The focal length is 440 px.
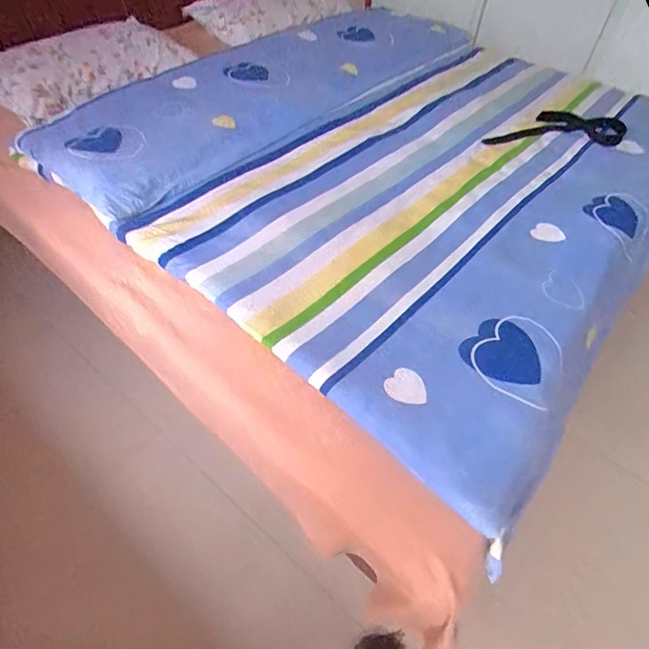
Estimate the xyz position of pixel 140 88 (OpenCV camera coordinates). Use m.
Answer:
(-0.590, -0.756, 1.401)

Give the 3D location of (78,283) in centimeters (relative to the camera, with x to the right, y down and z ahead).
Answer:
(-73.2, -12.1, 129.8)

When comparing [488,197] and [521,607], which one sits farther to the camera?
[521,607]

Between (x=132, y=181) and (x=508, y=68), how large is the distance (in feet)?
5.278

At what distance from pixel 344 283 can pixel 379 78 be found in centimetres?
115.6

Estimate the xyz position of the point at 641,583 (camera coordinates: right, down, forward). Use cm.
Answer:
(99.1, 81.0, 136.5)

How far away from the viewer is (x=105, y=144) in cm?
123.7

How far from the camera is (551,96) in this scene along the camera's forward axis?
164.1 cm

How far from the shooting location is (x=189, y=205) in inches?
43.78

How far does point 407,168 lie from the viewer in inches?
49.50

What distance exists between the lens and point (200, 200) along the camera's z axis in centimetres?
113.2

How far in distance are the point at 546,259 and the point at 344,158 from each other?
0.637 metres

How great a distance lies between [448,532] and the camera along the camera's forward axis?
715 mm

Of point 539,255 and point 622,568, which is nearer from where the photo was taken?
point 539,255

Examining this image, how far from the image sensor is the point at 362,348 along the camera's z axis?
0.820m

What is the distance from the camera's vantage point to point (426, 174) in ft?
4.102

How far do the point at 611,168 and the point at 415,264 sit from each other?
78.2cm

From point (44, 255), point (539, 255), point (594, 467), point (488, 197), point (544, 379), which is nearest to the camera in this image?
point (544, 379)

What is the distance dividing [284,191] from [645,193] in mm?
1004

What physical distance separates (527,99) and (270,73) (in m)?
0.955

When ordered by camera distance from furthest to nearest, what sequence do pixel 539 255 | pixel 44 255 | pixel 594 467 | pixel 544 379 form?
pixel 594 467 → pixel 44 255 → pixel 539 255 → pixel 544 379

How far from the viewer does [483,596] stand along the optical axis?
148.6cm
